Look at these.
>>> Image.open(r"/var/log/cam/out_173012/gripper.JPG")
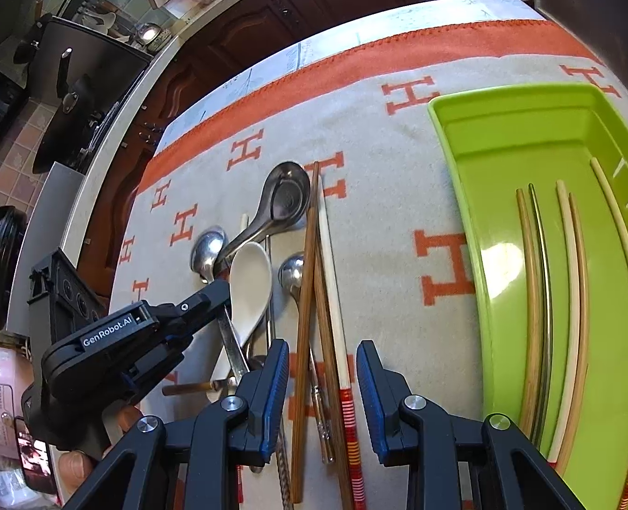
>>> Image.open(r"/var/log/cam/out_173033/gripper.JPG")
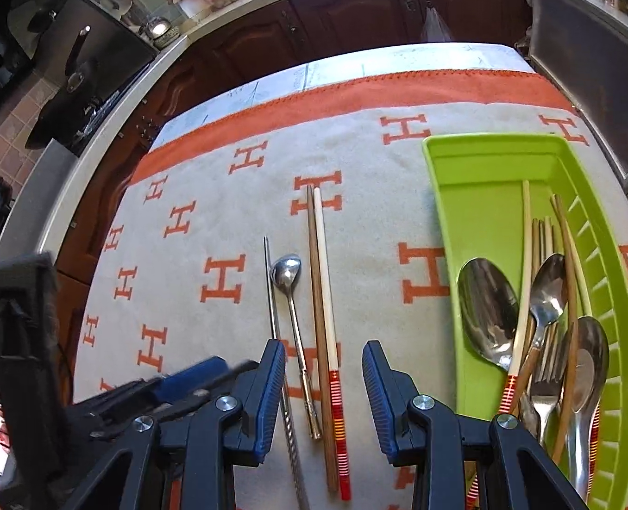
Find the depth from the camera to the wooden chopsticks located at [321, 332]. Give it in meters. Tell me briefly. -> Around 0.187 metres.
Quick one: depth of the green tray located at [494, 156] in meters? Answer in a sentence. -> I'd estimate 0.169 metres.
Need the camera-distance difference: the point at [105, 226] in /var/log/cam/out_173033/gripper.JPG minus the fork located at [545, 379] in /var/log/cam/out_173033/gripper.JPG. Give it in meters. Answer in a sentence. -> The gap is 0.372 metres.
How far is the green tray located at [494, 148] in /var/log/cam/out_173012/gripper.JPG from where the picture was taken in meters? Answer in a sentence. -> That's 0.144 metres.
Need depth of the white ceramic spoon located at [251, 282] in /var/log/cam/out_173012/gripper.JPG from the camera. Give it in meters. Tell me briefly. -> Roughly 0.191 metres.
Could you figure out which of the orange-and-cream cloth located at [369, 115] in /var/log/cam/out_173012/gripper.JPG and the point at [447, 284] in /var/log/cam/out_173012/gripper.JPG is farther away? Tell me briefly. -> The orange-and-cream cloth located at [369, 115] in /var/log/cam/out_173012/gripper.JPG.
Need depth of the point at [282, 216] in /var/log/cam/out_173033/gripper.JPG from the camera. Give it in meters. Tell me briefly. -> Roughly 0.250 metres.
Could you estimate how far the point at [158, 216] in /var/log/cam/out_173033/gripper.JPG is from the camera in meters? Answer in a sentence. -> I'd estimate 0.338 metres.
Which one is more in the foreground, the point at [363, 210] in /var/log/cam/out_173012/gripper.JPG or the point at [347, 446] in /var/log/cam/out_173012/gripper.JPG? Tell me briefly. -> The point at [347, 446] in /var/log/cam/out_173012/gripper.JPG, I think.
